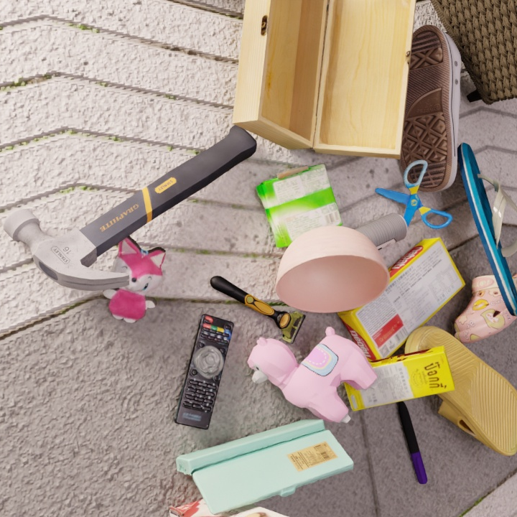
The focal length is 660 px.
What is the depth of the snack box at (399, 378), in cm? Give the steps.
Edge pixels: (345, 391), (450, 367)
Real span: about 15.0 cm
Span in pixels = sqrt((450 - 345)^2 + (391 - 367)^2) = 108 px
Distance from the camera = focal length * real span / span in pixels = 660 * 15.0 / 108 = 91.7 cm
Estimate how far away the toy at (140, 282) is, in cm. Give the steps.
Edge pixels: (155, 247), (130, 323)
Real span: about 9.5 cm
Span in pixels = sqrt((155 - 130)^2 + (323 - 247)^2) = 80 px
Distance from the camera = focal length * real span / span in pixels = 660 * 9.5 / 80 = 78.4 cm
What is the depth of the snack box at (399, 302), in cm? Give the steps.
Edge pixels: (355, 342), (451, 256)
Real span: about 19.3 cm
Span in pixels = sqrt((451 - 355)^2 + (342 - 256)^2) = 129 px
Distance from the camera = focal length * real span / span in pixels = 660 * 19.3 / 129 = 98.7 cm
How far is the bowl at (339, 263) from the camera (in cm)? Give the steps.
Edge pixels: (277, 273), (389, 273)
Real span: about 15.0 cm
Span in pixels = 389 - 277 = 112 px
Distance from the camera = focal length * real span / span in pixels = 660 * 15.0 / 112 = 88.4 cm
